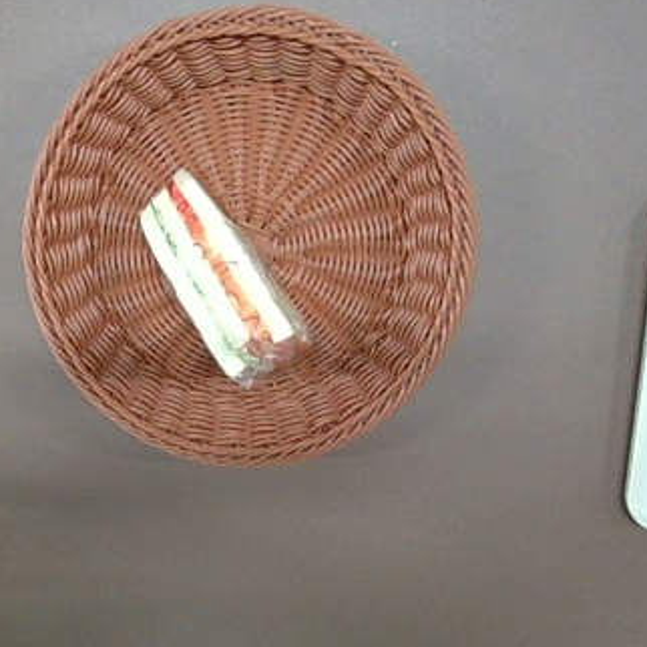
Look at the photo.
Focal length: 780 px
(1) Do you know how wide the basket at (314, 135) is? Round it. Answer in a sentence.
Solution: The basket at (314, 135) measures 29 cm across.
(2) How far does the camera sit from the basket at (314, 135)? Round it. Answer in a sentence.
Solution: In camera coordinates, the basket at (314, 135) has a depth of 52 cm.
